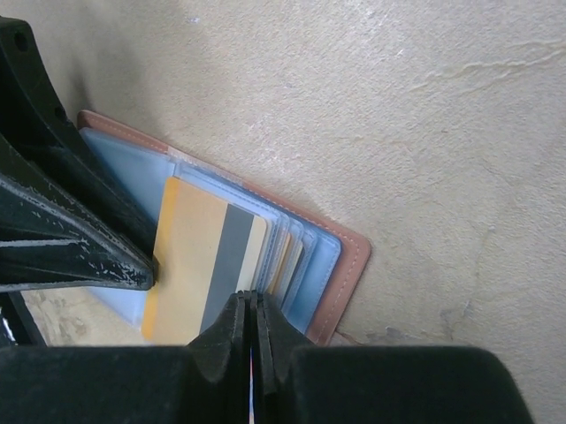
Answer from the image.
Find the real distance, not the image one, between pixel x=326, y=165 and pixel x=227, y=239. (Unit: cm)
5
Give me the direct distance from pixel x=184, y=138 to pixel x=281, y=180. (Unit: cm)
5
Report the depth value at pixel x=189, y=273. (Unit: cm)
17
